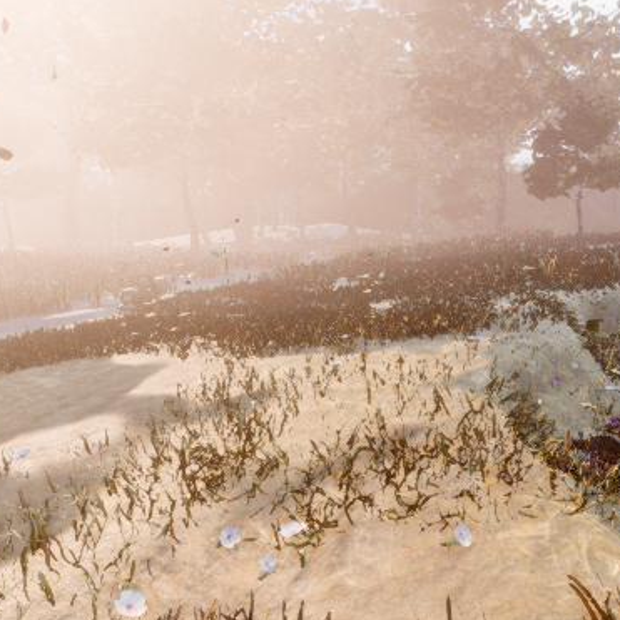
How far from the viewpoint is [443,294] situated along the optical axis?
1481cm

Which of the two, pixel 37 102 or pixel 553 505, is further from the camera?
pixel 37 102

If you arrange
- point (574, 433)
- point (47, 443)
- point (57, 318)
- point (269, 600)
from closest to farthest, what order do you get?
1. point (269, 600)
2. point (574, 433)
3. point (47, 443)
4. point (57, 318)

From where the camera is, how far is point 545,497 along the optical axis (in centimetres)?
514

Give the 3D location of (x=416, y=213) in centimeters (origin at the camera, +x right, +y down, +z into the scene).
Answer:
(1492, -1326, 7232)

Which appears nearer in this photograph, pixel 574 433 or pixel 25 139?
pixel 574 433

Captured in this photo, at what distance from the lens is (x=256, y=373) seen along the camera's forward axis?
1005 centimetres

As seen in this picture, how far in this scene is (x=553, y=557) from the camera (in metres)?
4.49

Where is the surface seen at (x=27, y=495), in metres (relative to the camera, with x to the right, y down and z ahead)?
(-3.54, 2.35, 7.10)

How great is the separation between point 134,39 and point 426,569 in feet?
167

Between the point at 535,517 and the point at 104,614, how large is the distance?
3883mm

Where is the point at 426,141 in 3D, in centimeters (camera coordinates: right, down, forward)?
(1571, -2229, 6955)

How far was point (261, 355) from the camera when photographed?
35.6 ft

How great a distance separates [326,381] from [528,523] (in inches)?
173

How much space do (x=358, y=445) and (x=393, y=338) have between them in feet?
14.8

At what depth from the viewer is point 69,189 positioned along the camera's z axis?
5625cm

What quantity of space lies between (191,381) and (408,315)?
4.73 meters

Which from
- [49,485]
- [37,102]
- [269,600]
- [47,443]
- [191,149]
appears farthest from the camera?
[37,102]

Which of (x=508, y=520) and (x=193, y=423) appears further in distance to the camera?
(x=193, y=423)

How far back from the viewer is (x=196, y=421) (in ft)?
27.5

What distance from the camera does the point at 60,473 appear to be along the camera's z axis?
24.7 feet

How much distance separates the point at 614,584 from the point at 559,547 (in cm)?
52

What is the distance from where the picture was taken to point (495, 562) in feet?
15.1
